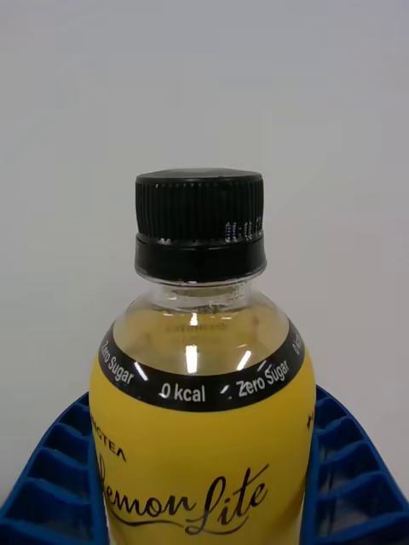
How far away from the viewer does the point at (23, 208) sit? 8.7 inches.
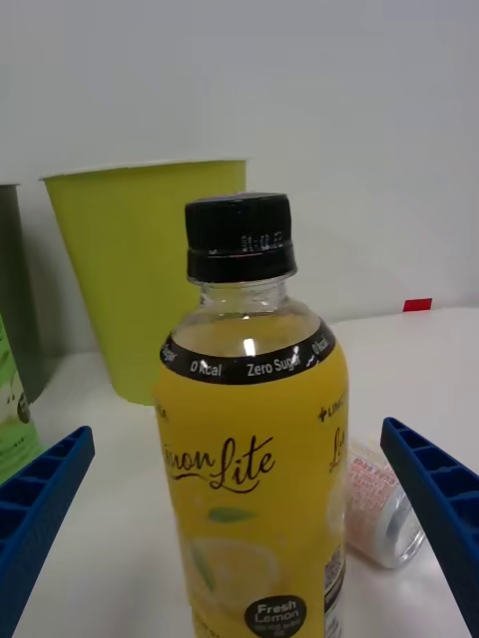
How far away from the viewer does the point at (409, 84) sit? 18.4 inches.
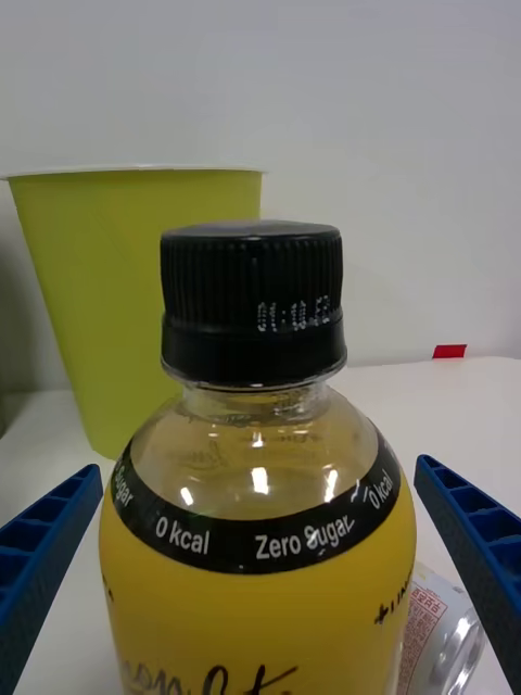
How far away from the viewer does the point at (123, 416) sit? 13.5 inches.
